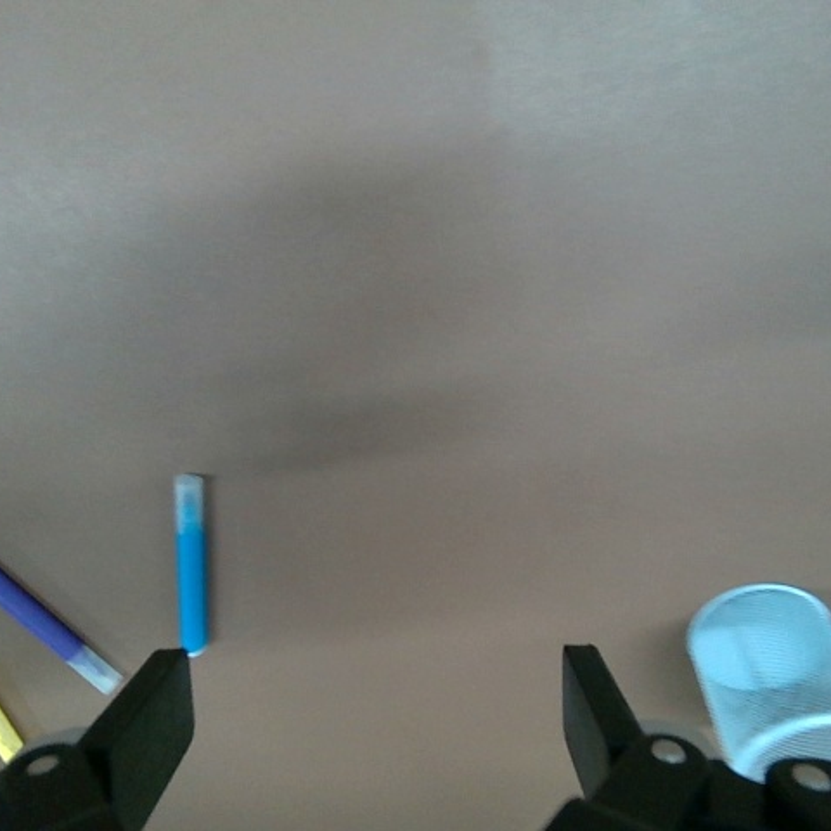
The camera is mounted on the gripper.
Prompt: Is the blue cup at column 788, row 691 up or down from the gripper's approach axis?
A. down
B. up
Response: A. down

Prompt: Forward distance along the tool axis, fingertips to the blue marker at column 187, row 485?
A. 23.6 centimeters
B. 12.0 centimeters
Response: A. 23.6 centimeters

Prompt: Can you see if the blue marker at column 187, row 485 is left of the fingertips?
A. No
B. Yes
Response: B. Yes

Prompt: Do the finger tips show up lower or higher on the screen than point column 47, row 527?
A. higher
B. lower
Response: B. lower

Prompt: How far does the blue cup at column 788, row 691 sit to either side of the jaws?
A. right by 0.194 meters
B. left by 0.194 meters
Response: A. right by 0.194 meters

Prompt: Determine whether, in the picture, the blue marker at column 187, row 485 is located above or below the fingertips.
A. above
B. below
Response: A. above

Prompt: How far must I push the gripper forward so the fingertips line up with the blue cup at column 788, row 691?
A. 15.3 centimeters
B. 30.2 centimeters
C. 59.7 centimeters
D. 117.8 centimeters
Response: A. 15.3 centimeters

